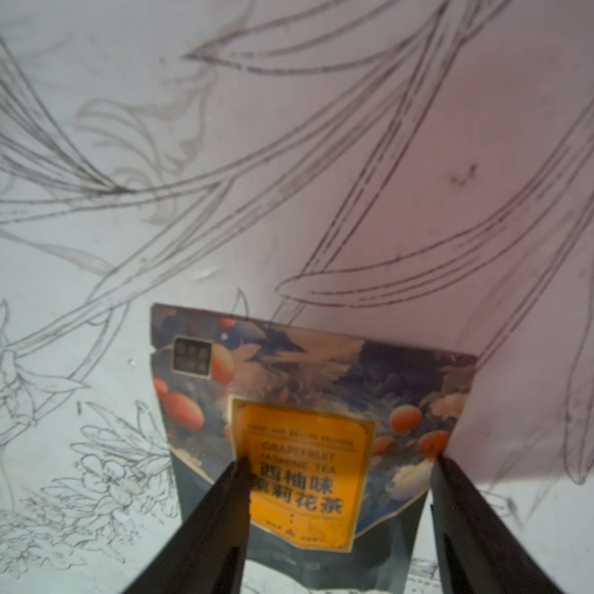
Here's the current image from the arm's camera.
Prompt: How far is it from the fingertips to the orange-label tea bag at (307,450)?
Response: 1.5 cm

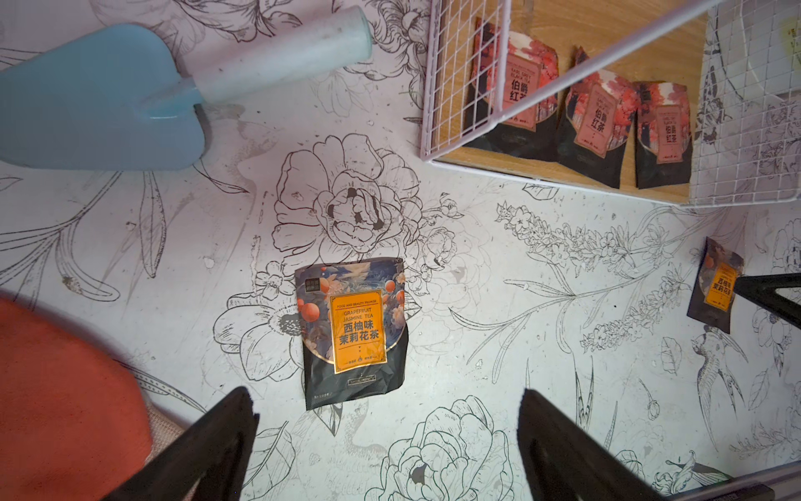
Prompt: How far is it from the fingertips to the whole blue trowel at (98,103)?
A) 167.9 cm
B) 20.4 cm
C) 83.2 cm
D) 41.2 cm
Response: B)

